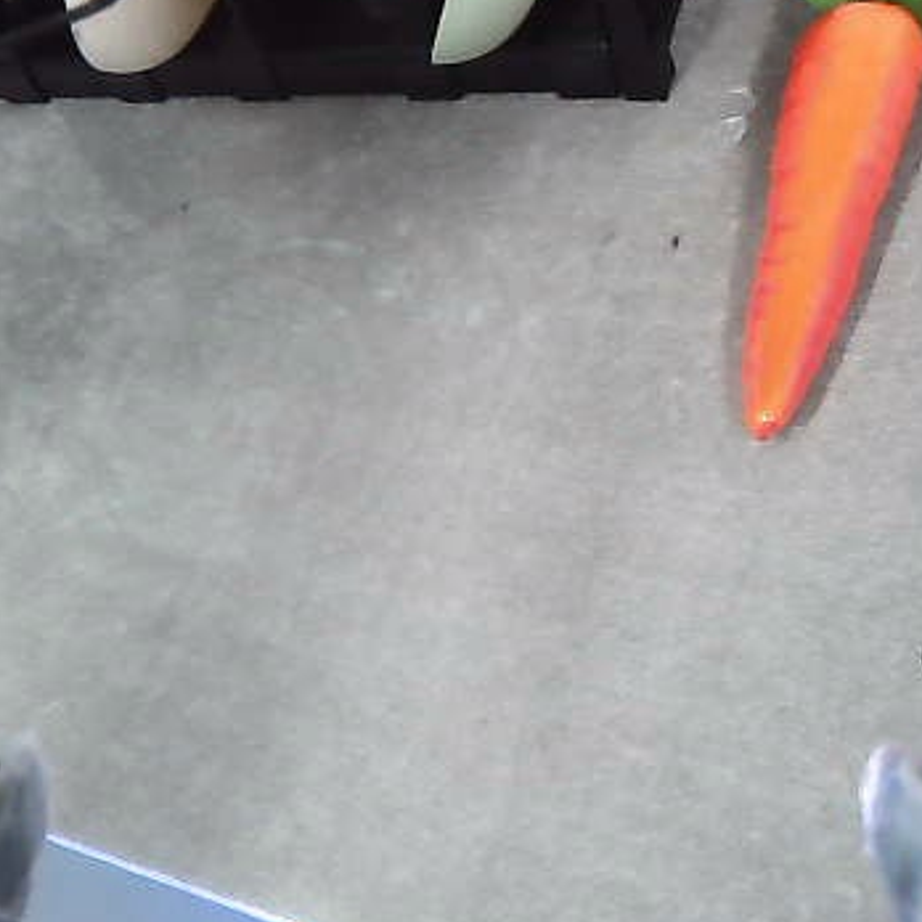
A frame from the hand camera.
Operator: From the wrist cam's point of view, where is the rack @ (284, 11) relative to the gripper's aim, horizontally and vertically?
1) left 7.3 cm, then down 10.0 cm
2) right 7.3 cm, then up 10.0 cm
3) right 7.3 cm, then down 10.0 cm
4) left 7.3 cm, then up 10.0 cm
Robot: 4
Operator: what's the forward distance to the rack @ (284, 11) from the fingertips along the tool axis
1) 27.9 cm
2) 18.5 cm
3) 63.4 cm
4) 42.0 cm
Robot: 4
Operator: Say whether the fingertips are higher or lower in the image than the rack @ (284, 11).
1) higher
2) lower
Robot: 2
